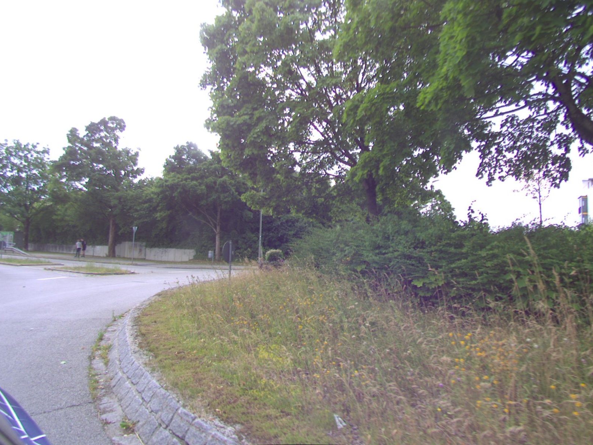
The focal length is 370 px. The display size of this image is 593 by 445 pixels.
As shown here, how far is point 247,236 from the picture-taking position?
101ft

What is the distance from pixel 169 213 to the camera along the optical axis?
3083cm

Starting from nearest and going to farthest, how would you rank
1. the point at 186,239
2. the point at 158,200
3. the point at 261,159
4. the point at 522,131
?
1. the point at 522,131
2. the point at 261,159
3. the point at 158,200
4. the point at 186,239

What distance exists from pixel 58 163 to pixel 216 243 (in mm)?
17199

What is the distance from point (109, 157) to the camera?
3332 cm

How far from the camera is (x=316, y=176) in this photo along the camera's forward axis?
15.3 metres

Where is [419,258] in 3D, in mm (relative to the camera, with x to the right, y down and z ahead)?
(1835, 520, 5475)

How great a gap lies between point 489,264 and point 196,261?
29.2 meters

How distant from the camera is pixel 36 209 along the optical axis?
2064 inches

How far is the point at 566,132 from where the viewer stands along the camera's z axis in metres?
7.37

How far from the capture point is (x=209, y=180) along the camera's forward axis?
27268mm

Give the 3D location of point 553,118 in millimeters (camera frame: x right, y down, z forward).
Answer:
(5042, -1988, 7197)

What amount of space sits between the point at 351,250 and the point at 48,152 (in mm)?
53200

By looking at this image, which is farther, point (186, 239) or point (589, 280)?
point (186, 239)

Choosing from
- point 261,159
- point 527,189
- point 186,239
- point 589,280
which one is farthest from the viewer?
point 186,239

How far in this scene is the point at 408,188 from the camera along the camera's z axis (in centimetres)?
1361

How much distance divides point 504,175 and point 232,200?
21.2m

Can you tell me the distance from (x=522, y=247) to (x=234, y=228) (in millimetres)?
28566

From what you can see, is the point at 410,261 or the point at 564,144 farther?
the point at 564,144

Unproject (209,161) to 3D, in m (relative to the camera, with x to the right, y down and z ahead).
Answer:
(-7.31, -4.94, 31.02)

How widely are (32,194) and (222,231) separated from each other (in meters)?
27.8

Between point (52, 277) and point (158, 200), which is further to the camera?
point (158, 200)

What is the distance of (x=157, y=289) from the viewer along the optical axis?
12.2m
